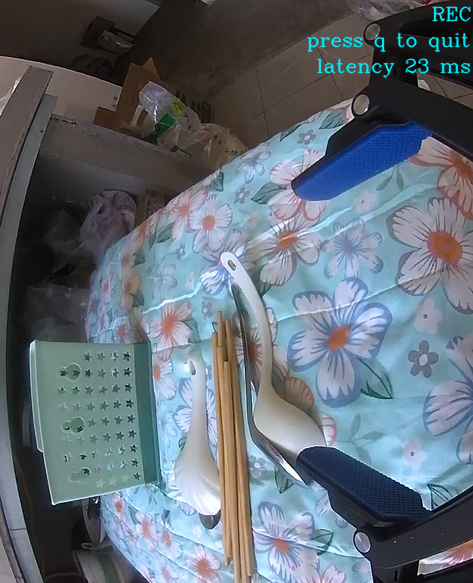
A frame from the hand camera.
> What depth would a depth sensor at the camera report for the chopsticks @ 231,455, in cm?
22.6cm
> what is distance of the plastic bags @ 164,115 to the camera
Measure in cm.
79.6cm
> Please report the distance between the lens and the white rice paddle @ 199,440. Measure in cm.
26.4cm
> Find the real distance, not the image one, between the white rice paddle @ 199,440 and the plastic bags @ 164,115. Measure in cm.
87.8cm
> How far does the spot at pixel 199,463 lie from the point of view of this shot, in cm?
25.4cm
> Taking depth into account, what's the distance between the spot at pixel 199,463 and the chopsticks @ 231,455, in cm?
4.9cm
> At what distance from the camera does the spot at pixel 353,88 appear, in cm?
74.2cm
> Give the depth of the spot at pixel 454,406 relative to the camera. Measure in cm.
12.1cm
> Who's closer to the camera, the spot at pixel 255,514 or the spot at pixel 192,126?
the spot at pixel 255,514
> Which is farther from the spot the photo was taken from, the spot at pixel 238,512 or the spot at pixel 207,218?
the spot at pixel 207,218
